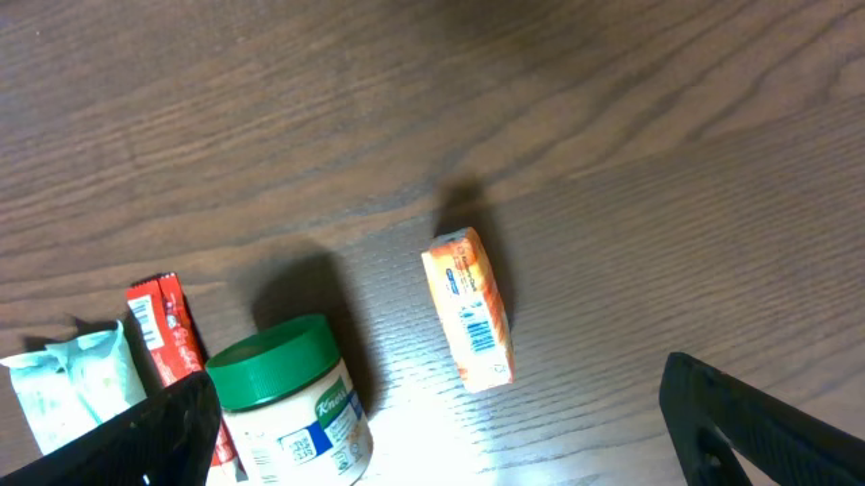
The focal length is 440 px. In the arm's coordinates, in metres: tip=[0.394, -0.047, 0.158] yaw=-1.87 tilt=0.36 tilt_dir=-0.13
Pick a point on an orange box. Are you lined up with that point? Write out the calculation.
Orange box: at (464, 289)
Where the gripper would land: (444, 296)
Gap right in the image ≈ 0.009 m
Gap up in the image ≈ 0.004 m
Image right, in the arm's axes = (cos(yaw), sin(yaw)) = (cos(-1.87), sin(-1.87)) = (-0.295, -0.956)
Image up, in the arm's axes = (-sin(yaw), cos(yaw)) = (0.956, -0.295)
Move = gap right * image right + gap up * image up = 0.009 * (-0.295, -0.956) + 0.004 * (0.956, -0.295) = (0.001, -0.010) m
Target = tip + move = (0.394, -0.047) + (0.001, -0.010) = (0.395, -0.057) m
Length of the move = sqrt(0.001^2 + (-0.010)^2) = 0.010 m
Lined up (within 0.02 m)? 0.010 < 0.02, so yes
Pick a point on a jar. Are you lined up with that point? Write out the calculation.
Jar: at (292, 411)
Where the gripper would land: (444, 296)
Gap right in the image ≈ -0.072 m
Gap up in the image ≈ -0.055 m
Image right, in the arm's axes = (cos(yaw), sin(yaw)) = (cos(-1.87), sin(-1.87)) = (-0.295, -0.956)
Image up, in the arm's axes = (-sin(yaw), cos(yaw)) = (0.956, -0.295)
Move = gap right * image right + gap up * image up = -0.072 * (-0.295, -0.956) + (-0.055) * (0.956, -0.295) = (-0.031, 0.085) m
Target = tip + move = (0.394, -0.047) + (-0.031, 0.085) = (0.363, 0.038) m
Length of the move = sqrt((-0.031)^2 + 0.085^2) = 0.090 m
Lined up (within 0.02 m)? 0.090 >= 0.02, so no
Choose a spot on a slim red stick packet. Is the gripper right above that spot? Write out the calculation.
Slim red stick packet: at (154, 296)
Where the gripper would land: (444, 296)
Gap right in the image ≈ -0.180 m
Gap up in the image ≈ -0.013 m
Image right, in the arm's axes = (cos(yaw), sin(yaw)) = (cos(-1.87), sin(-1.87)) = (-0.295, -0.956)
Image up, in the arm's axes = (-sin(yaw), cos(yaw)) = (0.956, -0.295)
Move = gap right * image right + gap up * image up = -0.180 * (-0.295, -0.956) + (-0.013) * (0.956, -0.295) = (0.041, 0.176) m
Target = tip + move = (0.394, -0.047) + (0.041, 0.176) = (0.435, 0.129) m
Length of the move = sqrt(0.041^2 + 0.176^2) = 0.181 m
Lined up (within 0.02 m)? 0.181 >= 0.02, so no
